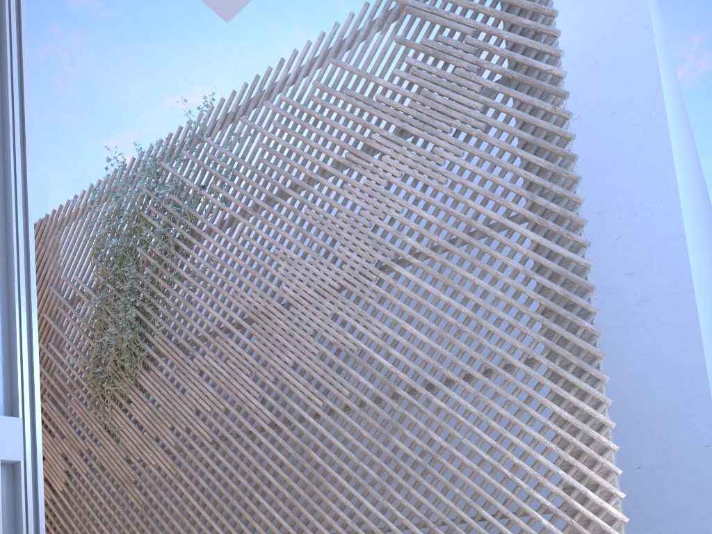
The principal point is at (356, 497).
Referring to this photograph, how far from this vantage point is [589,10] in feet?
12.4

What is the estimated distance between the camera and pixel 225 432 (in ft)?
12.9

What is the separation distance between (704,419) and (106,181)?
458 cm

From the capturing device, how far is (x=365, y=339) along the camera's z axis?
4.83 metres

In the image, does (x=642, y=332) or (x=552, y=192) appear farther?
(x=642, y=332)

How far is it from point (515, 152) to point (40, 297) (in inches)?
175

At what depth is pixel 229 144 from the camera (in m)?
4.13

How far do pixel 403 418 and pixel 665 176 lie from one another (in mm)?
2202

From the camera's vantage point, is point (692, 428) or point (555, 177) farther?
point (692, 428)

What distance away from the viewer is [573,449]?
9.33 ft

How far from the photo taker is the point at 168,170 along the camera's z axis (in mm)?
4357

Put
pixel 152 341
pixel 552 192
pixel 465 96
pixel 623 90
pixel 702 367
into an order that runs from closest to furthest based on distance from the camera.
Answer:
pixel 552 192 < pixel 465 96 < pixel 702 367 < pixel 623 90 < pixel 152 341

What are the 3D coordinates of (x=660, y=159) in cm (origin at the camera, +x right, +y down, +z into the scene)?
(186, -206, 349)

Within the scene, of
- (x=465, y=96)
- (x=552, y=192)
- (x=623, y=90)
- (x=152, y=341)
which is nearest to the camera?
(x=552, y=192)

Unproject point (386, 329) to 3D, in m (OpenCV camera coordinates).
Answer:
(0.18, -0.97, 3.31)

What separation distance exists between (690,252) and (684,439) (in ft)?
3.87

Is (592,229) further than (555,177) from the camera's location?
Yes

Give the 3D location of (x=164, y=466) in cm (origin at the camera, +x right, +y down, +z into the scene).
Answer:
(-142, -23, 425)

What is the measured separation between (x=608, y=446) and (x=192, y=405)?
280 cm

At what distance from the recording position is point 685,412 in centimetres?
338

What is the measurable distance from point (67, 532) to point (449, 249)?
13.3ft

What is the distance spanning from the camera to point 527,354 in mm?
2910

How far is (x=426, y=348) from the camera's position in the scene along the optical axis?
4.47 metres
